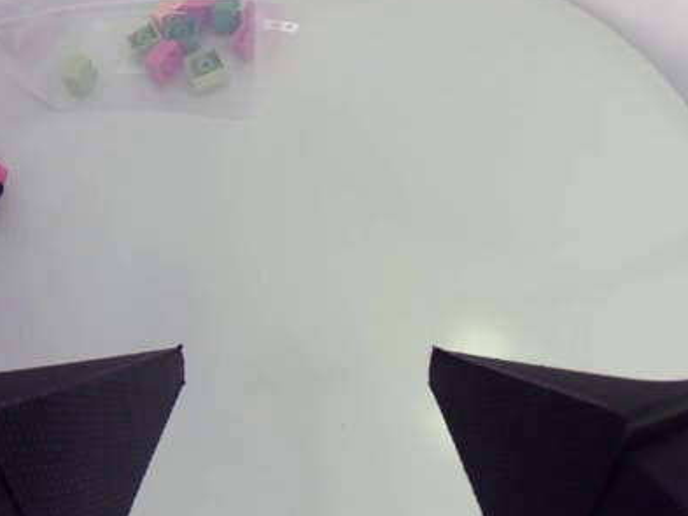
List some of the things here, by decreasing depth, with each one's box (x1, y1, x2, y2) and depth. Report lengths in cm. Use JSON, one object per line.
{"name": "light green block", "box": [61, 52, 98, 98], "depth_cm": 27.3}
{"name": "light green block", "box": [186, 49, 228, 91], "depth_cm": 27.0}
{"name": "teal block", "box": [128, 23, 161, 58], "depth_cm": 22.7}
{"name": "teal block", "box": [163, 16, 201, 54], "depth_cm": 21.8}

